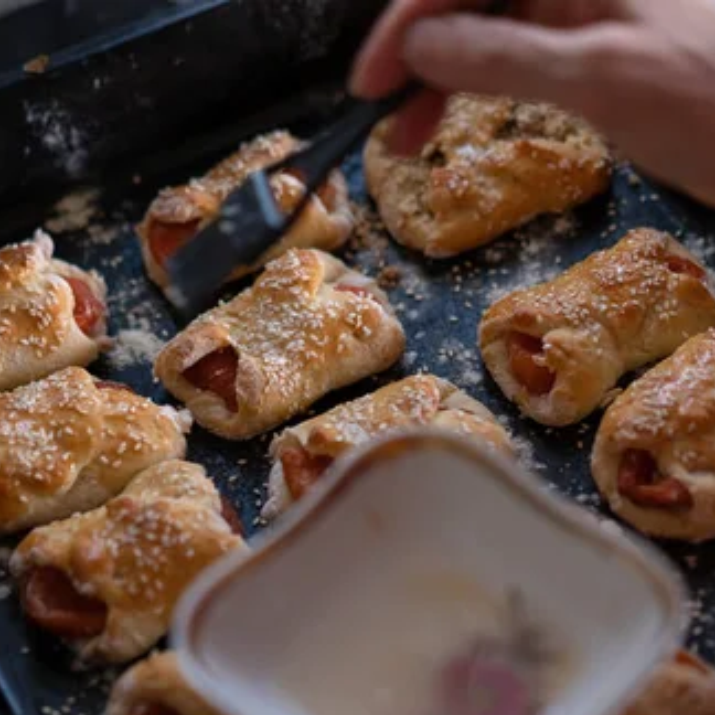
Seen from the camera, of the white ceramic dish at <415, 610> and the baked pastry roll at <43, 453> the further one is the baked pastry roll.
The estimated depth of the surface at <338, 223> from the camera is 33 inches.
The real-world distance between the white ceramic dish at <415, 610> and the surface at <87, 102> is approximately 13 inches.
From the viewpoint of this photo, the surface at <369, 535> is 24 inches away.
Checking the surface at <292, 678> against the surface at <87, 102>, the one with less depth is the surface at <292, 678>.
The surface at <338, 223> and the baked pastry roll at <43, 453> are 6 inches apart.
